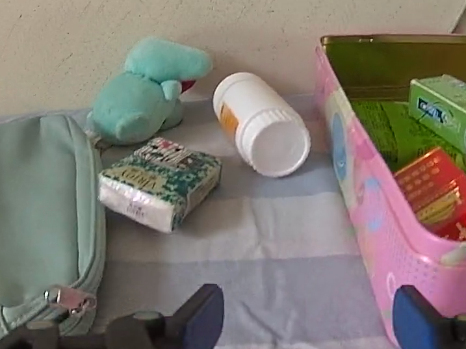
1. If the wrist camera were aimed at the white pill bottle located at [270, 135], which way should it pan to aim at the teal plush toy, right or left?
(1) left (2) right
1
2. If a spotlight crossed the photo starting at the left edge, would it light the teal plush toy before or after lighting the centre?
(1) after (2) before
2
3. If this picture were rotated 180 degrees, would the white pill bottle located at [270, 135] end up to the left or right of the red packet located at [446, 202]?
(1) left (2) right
2
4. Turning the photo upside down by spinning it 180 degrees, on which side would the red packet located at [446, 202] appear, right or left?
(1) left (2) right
1
